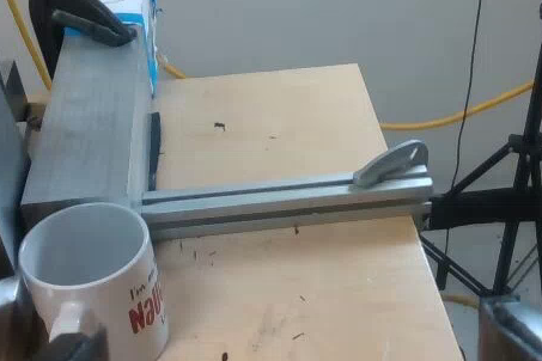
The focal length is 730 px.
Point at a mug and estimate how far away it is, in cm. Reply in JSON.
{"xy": [85, 261], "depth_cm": 50.5}
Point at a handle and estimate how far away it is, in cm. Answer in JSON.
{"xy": [74, 318], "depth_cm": 43.3}
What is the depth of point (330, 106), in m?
0.75
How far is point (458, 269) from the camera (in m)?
1.54
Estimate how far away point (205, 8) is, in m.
1.31
